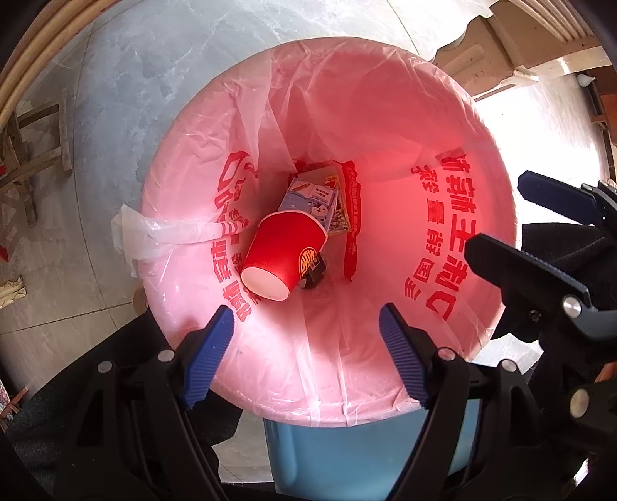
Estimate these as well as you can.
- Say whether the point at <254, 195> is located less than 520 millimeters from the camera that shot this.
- Yes
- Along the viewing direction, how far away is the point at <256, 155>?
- 177 millimeters
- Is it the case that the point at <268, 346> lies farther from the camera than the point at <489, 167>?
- Yes
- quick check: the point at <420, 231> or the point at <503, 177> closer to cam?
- The point at <503, 177>
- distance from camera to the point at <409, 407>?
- 138 millimeters
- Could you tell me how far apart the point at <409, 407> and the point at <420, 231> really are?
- 181 millimeters
